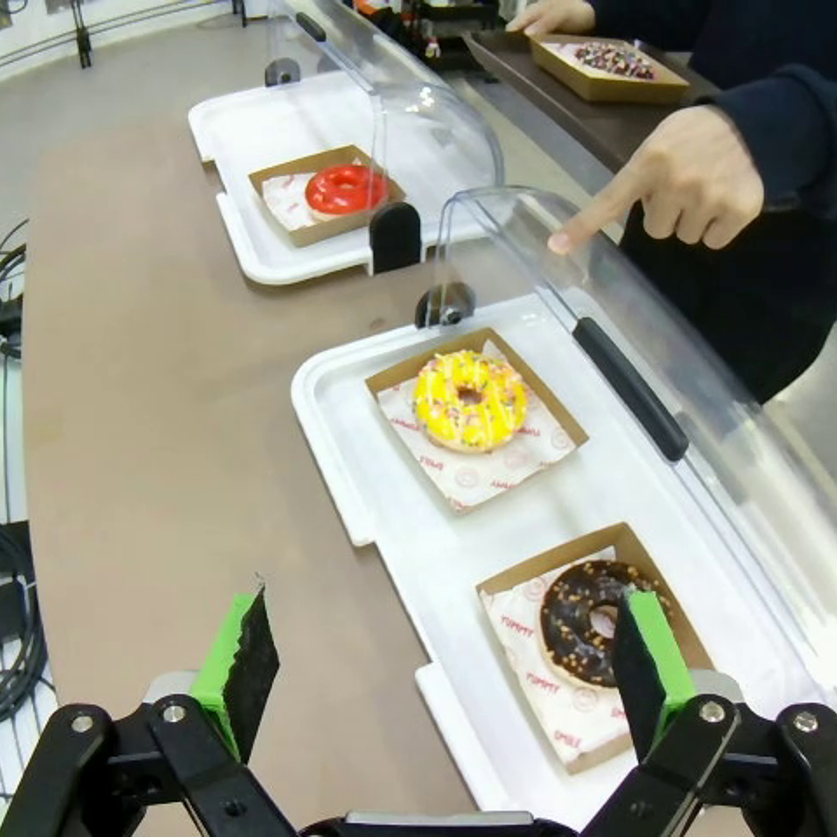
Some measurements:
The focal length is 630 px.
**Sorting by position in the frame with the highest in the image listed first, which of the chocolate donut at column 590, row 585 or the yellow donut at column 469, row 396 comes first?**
the yellow donut

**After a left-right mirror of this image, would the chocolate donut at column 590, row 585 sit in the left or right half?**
left

